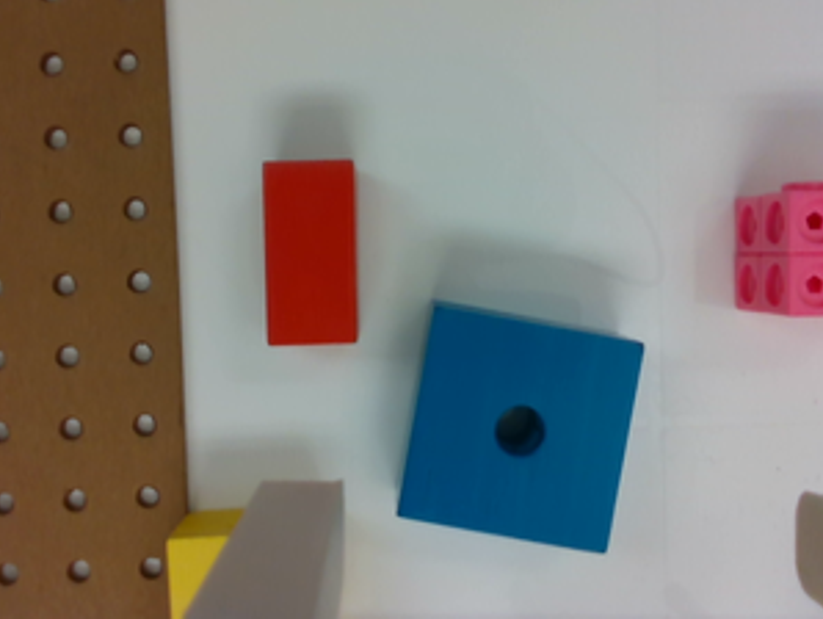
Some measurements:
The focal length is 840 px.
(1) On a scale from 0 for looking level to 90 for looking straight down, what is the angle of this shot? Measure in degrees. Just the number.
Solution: 87
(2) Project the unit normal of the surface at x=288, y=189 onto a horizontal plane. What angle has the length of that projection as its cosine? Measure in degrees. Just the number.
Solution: 89
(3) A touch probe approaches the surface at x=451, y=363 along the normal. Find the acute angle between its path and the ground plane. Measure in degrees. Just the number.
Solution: 89
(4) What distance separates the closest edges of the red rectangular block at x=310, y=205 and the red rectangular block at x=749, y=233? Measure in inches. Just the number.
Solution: 5
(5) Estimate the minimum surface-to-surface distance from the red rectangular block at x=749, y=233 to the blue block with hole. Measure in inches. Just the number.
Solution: 2
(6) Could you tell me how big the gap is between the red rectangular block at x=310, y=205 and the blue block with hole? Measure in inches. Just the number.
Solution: 1
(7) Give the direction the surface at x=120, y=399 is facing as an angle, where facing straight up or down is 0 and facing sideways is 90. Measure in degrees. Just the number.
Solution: 1
